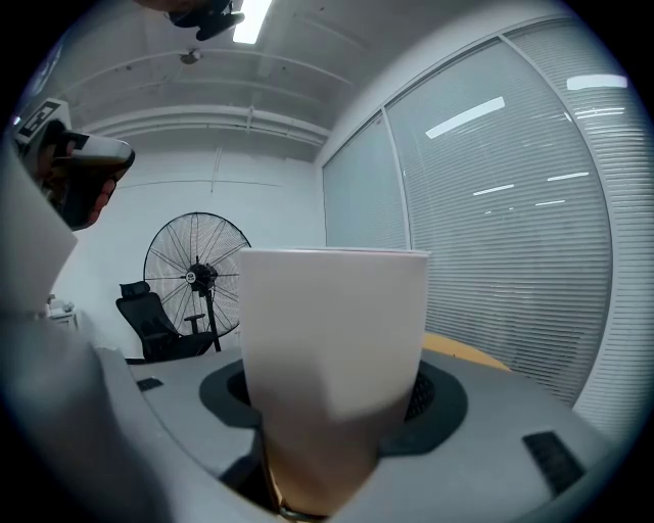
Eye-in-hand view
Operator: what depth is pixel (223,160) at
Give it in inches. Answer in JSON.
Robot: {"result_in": 61.5}
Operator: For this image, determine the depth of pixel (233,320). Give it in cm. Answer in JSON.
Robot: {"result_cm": 84.0}
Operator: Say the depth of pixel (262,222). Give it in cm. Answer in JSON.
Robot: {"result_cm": 181.2}
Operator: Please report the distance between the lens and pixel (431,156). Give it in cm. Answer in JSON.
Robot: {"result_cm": 74.2}
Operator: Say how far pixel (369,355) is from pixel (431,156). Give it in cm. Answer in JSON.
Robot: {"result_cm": 115.3}
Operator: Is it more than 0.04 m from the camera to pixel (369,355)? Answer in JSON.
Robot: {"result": true}
